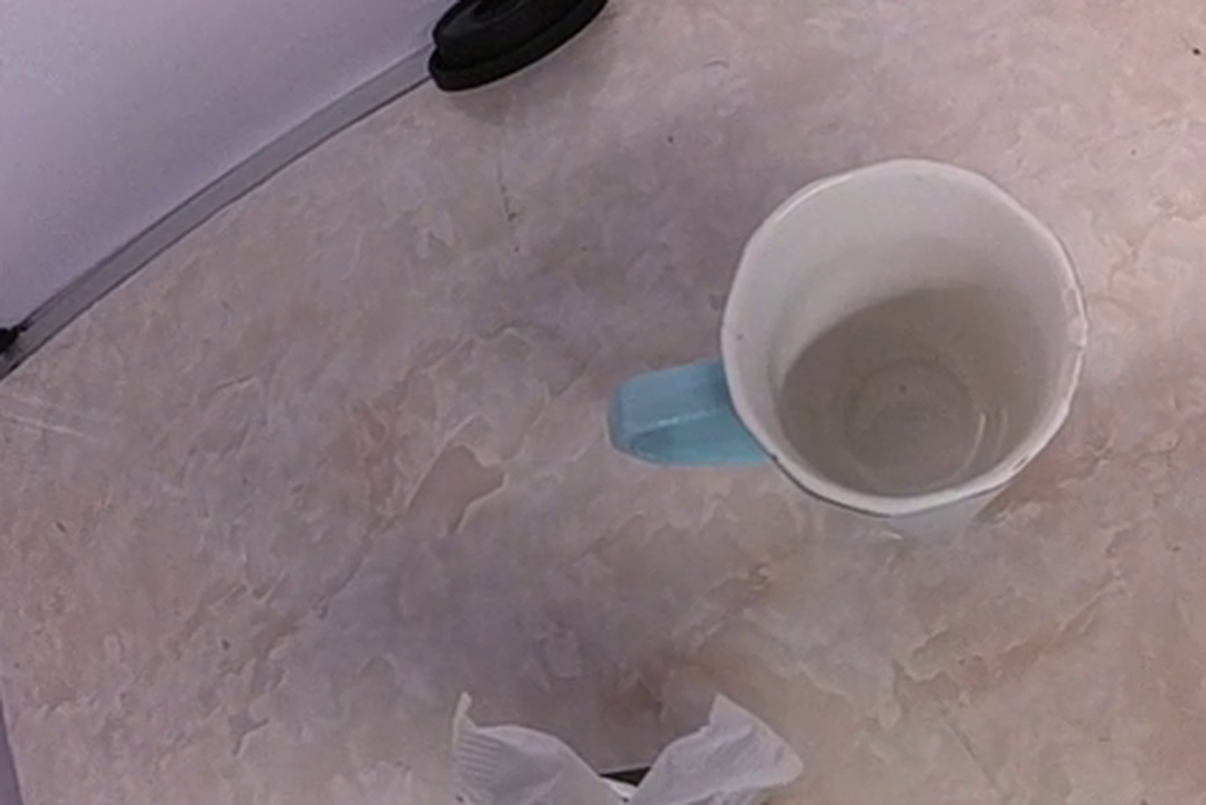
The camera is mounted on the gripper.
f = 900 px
1. If the black lid at pixel (x=534, y=1) slid into the light blue mug at pixel (x=907, y=331), which way would the light blue mug at pixel (x=907, y=331) get knocked from the camera's view, right or left?
right
2. After rotating the image 180 degrees, is the light blue mug at pixel (x=907, y=331) on the left or right of the black lid at pixel (x=534, y=1)?
left
